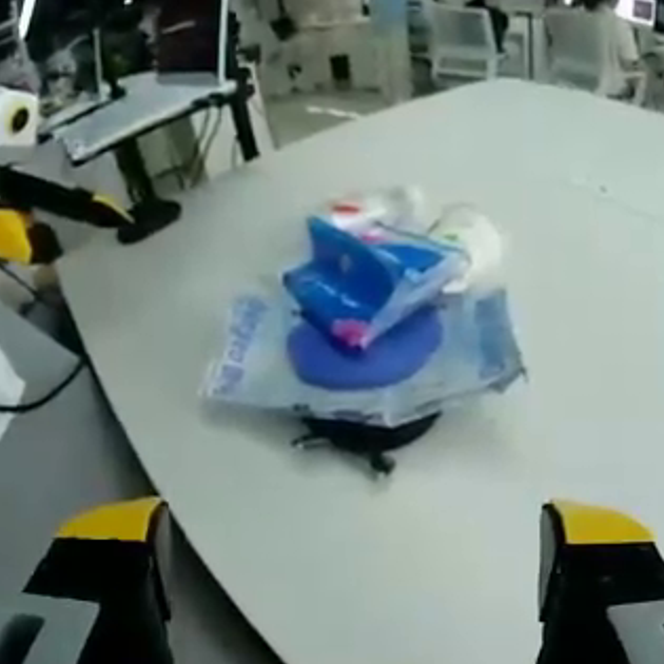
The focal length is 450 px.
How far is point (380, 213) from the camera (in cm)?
43.2
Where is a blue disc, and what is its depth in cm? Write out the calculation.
Position in the image: (407, 346)
Edges: (288, 359), (439, 344)
Apparent span = sqrt((439 - 288)^2 + (359 - 344)^2) = 152 px
Real span ≈ 10.5 cm
Distance = focal length * real span / apparent span = 450 * 10.5 / 152 = 31.1 cm
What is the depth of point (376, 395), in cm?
26.8
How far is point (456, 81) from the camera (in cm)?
278.9
